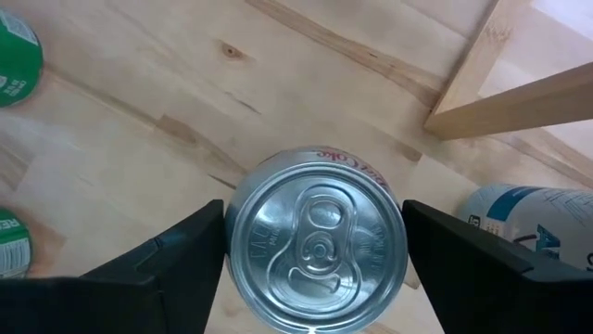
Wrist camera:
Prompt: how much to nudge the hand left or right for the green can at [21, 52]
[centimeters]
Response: Left: 17.8 centimeters

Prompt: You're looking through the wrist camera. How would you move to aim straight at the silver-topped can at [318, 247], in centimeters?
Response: Left: 0.3 centimeters, down: 0.2 centimeters

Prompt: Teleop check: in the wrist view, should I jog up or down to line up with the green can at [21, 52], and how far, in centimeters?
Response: Up: 5.6 centimeters

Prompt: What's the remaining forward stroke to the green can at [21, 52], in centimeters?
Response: 9.9 centimeters

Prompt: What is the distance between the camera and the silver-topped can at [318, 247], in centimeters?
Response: 9.5 centimeters

